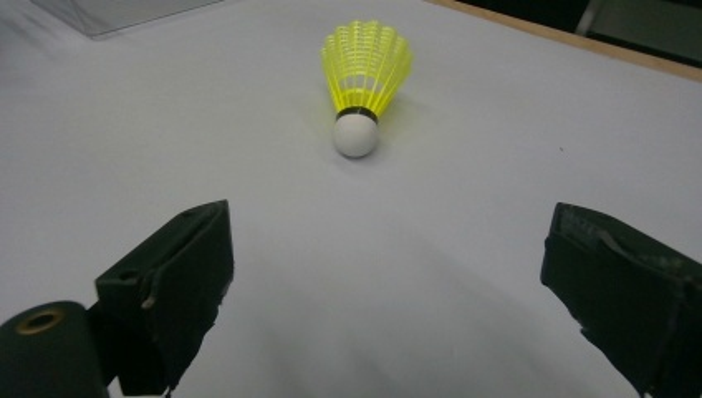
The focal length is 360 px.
camera depth of the yellow shuttlecock	22.1 cm
viewer distance to the point at [530, 178]	21.9 cm
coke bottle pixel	not visible
